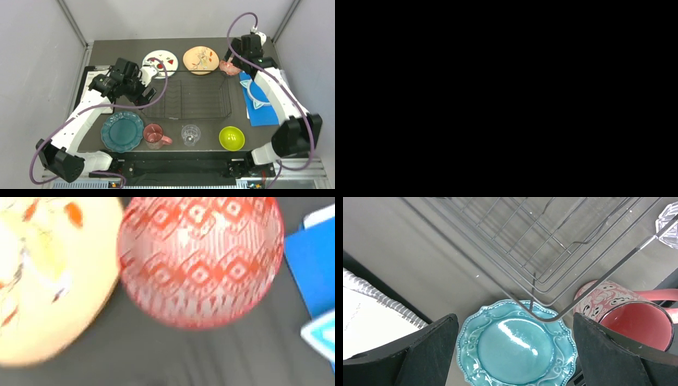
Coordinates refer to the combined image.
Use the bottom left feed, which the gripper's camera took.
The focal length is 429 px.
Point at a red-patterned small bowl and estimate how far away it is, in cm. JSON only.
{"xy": [201, 244], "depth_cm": 34.4}
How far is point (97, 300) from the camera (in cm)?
35.6
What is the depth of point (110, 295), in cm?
37.3
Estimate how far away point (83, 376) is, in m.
0.379
